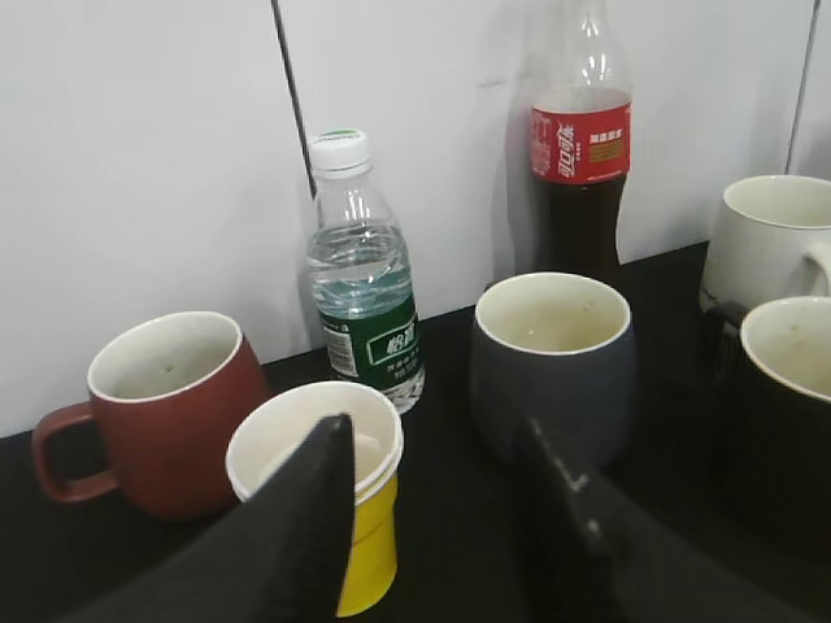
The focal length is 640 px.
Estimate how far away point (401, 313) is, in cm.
35.6
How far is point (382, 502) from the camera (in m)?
0.253
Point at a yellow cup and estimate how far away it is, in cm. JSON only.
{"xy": [278, 427], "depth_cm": 27.5}
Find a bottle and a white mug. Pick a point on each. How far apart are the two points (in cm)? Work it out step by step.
Bottle: at (359, 260), depth ≈ 33.8 cm
White mug: at (769, 253), depth ≈ 38.4 cm
Offset in the image plane ≈ 24.1 cm
Depth offset = 38.4 - 33.8 = 4.6 cm
Total distance = √(offset in the image plane² + depth offset²) = √(24.1² + 4.6²) = 24.5 cm
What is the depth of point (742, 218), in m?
0.392
